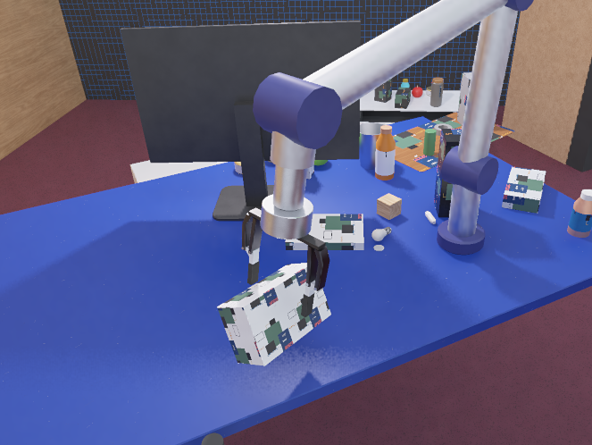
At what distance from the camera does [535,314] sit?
7.326ft

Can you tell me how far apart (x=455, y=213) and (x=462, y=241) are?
0.07m

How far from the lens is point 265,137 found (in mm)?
1301

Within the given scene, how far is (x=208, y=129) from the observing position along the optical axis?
1299 mm

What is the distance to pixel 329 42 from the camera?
1.17 metres

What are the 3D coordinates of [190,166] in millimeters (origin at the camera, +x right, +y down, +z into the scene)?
(-539, -286, 2768)

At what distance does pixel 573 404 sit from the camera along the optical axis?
184.4cm

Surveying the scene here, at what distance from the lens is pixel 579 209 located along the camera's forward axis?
3.842ft

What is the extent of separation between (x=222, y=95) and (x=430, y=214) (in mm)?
569

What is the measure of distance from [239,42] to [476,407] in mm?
1457

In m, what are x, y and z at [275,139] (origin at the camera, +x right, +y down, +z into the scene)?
(-0.027, -0.107, 0.699)

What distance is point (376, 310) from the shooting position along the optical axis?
40.82 inches

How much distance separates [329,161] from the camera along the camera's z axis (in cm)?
159.6

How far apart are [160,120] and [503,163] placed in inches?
37.34

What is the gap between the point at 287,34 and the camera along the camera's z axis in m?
1.17

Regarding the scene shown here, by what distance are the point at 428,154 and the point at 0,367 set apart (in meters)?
1.20

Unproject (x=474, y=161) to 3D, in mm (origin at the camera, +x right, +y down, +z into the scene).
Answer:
(360, -123, 1070)

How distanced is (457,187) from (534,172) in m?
0.40
